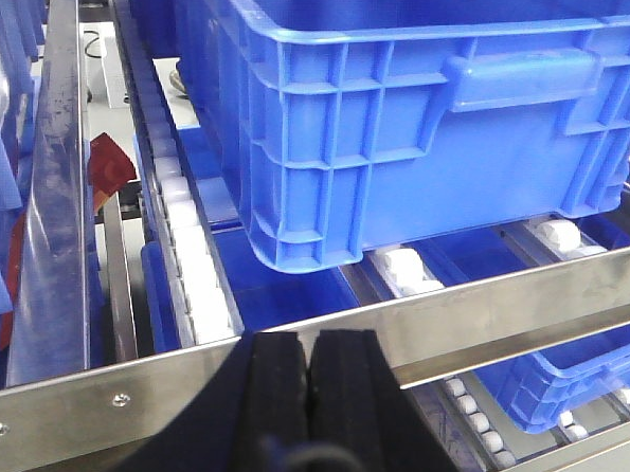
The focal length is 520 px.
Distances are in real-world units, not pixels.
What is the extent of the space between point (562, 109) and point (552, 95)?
4.4 centimetres

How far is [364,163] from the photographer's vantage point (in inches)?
12.64

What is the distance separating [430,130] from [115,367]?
223 mm

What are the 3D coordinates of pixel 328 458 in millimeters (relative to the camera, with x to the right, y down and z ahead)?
(2, 32, 76)

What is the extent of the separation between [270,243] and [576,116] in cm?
23.1

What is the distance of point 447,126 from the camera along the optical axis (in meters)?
0.333

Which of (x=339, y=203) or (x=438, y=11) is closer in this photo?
(x=339, y=203)

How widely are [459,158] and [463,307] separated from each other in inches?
3.89

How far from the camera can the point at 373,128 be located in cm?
31.1

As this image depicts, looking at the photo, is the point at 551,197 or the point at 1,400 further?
the point at 551,197

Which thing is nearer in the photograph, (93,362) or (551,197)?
(93,362)

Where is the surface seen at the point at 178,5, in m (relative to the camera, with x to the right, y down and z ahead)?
(-0.149, -0.252, 0.563)

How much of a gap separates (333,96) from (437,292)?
13.4cm

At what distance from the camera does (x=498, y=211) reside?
1.344 feet

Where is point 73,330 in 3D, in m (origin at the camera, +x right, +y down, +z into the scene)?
(-0.131, 0.051, 0.285)

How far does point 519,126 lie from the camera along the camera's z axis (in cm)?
35.8

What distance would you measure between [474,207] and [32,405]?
0.308 meters

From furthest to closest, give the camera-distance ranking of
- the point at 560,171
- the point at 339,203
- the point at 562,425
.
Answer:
the point at 562,425
the point at 560,171
the point at 339,203

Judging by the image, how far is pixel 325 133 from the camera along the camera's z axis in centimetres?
30.8

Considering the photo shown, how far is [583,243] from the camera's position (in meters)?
0.458

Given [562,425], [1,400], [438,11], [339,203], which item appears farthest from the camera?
[562,425]

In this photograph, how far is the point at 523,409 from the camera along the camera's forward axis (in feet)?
2.861

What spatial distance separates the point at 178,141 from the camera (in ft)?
1.605
